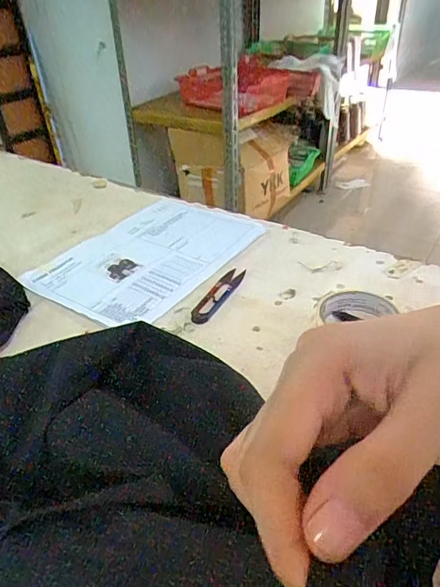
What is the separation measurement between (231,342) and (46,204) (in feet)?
1.614

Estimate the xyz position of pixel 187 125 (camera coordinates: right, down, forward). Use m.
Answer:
(-0.127, -0.650, 1.749)

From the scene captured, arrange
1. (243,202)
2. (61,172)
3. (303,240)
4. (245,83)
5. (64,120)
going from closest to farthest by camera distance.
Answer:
(303,240) < (61,172) < (245,83) < (243,202) < (64,120)

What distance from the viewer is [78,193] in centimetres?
83.2

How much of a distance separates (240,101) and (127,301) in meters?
1.355

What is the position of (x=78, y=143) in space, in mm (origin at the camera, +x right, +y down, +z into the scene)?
(-703, -740, 2239)

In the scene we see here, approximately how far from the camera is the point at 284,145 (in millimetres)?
2156

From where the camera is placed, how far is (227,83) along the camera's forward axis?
1.594m

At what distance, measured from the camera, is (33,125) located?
2168 millimetres

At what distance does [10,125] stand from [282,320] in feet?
6.958

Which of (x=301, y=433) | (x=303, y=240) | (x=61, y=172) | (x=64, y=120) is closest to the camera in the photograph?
(x=301, y=433)

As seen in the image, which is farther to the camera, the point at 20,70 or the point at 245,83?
the point at 20,70

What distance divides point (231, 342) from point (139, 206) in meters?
0.354

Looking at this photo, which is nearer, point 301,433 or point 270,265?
point 301,433

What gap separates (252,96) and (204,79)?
196 millimetres

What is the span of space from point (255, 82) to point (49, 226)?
117.9 cm

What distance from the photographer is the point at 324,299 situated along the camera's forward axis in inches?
19.71

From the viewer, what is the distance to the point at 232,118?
170.0 cm

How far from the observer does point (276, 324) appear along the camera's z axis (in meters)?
0.504

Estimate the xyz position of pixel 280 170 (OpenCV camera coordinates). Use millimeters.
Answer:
(291, -595, 2190)

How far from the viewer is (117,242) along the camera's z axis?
65.2cm

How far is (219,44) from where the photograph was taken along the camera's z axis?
1565mm
